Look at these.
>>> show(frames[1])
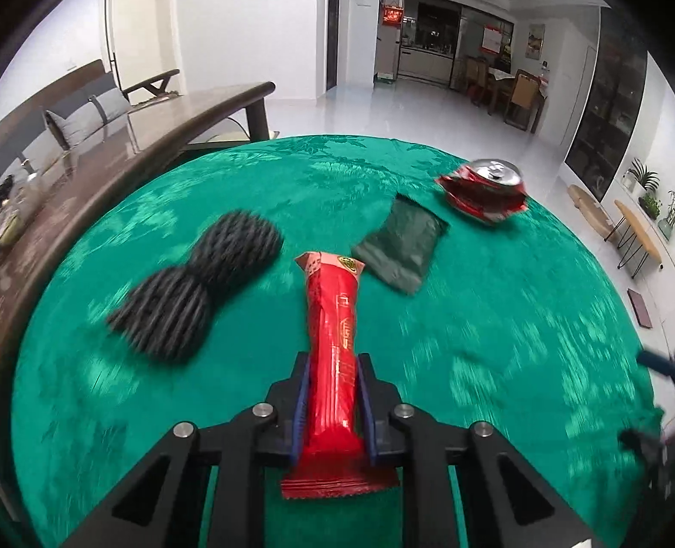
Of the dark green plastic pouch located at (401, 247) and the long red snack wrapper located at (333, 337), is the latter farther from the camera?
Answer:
No
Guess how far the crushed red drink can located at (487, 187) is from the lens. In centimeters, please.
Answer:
Approx. 19.6 cm
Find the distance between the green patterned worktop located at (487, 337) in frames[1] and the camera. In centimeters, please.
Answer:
Approx. 14.7 cm
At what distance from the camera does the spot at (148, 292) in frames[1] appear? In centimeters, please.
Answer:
Approx. 11.5 cm
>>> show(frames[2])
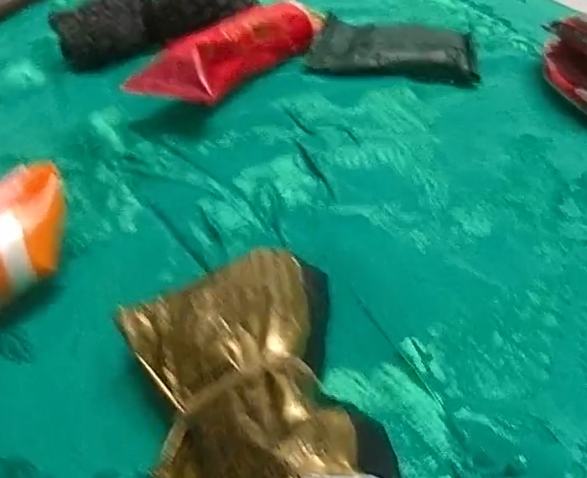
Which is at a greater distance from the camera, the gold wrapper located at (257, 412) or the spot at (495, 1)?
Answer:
The spot at (495, 1)
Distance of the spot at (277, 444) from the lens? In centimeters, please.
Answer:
Approx. 8.4 cm
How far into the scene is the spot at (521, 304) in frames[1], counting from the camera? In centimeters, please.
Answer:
Approx. 16.4 cm
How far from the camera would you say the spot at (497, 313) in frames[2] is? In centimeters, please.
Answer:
Approx. 14.2 cm
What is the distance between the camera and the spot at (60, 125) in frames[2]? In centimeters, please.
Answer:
Approx. 24.2 cm
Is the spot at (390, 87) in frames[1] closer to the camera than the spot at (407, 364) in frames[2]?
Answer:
No
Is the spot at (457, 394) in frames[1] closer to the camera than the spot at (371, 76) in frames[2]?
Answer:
Yes
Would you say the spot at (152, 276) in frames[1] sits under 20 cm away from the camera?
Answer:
Yes
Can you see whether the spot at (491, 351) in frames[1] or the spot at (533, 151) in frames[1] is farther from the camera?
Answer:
The spot at (533, 151) in frames[1]
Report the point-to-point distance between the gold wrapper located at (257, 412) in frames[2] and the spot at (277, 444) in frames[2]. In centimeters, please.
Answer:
Approx. 1.0 cm
